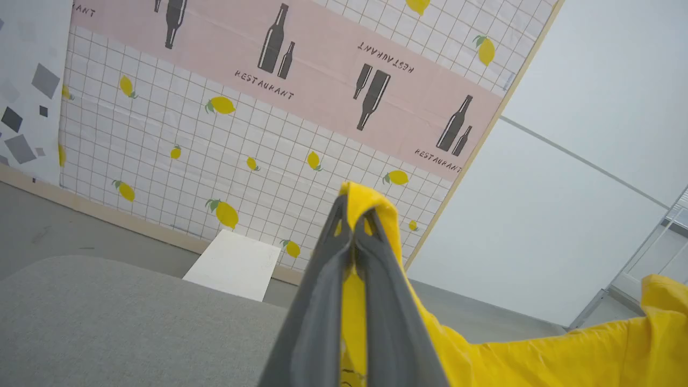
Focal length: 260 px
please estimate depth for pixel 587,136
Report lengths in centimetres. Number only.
102.7
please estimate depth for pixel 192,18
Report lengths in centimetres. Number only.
68.6
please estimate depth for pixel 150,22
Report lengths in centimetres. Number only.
68.6
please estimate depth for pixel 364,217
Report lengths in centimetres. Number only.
9.2
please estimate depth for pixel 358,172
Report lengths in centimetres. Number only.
86.1
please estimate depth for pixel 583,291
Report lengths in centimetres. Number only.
131.5
